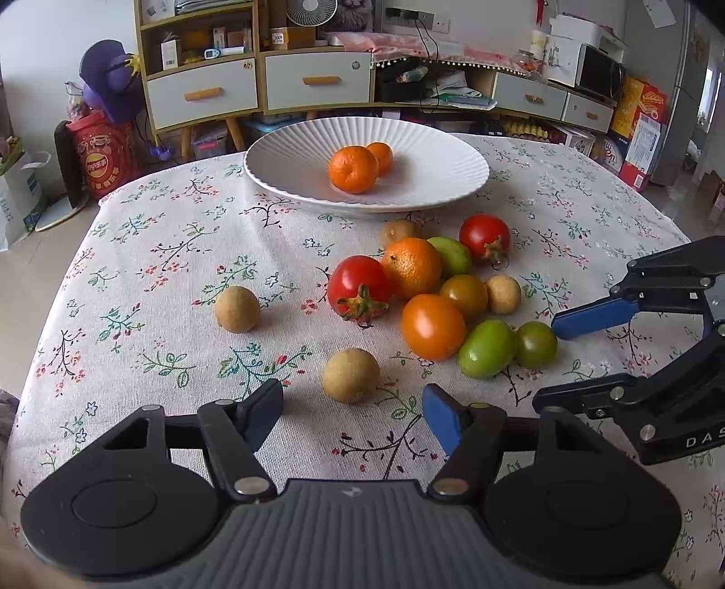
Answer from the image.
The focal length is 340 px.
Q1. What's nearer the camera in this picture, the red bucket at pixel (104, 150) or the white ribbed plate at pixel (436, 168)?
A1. white ribbed plate

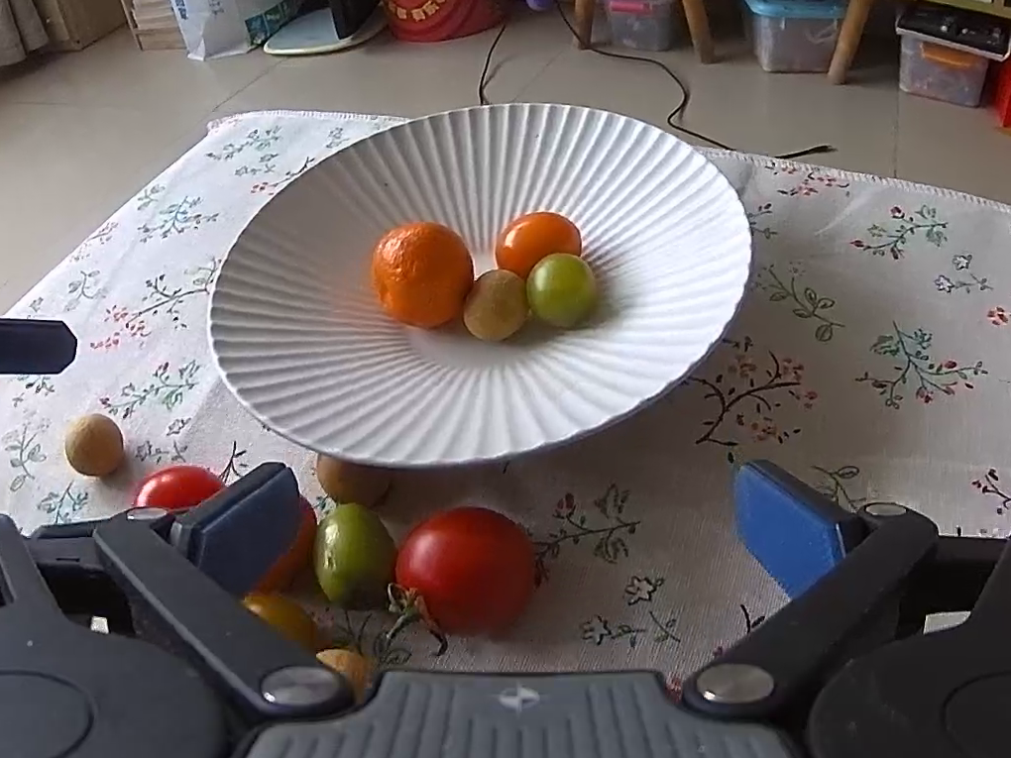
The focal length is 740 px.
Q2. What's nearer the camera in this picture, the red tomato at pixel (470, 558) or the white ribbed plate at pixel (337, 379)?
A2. red tomato

